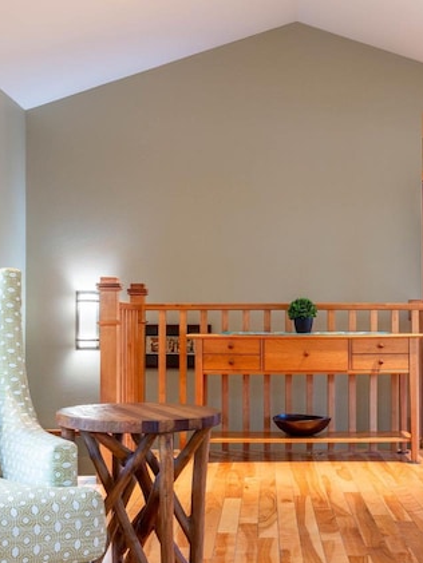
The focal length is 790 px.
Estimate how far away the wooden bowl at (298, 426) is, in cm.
485.0
